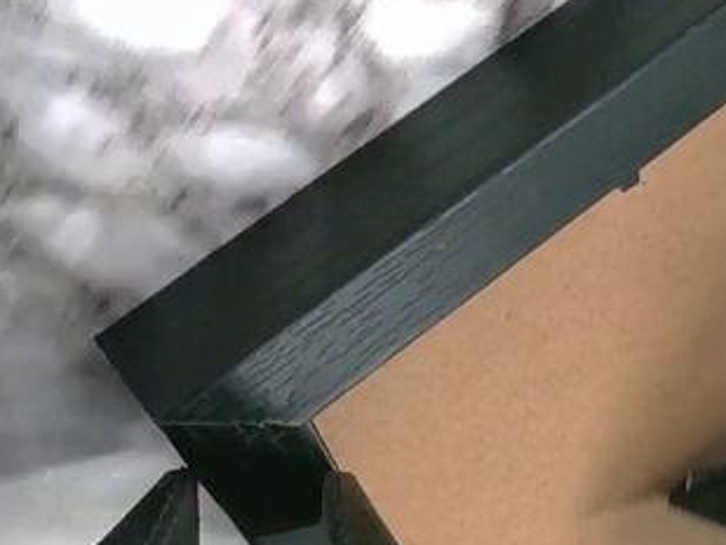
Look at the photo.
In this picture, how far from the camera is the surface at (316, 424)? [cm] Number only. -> 15.4
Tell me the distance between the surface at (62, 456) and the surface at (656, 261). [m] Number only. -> 0.119
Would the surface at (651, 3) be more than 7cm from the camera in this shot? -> yes
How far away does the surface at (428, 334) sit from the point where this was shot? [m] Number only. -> 0.161
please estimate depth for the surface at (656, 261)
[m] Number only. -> 0.187
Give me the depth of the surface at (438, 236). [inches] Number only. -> 5.4
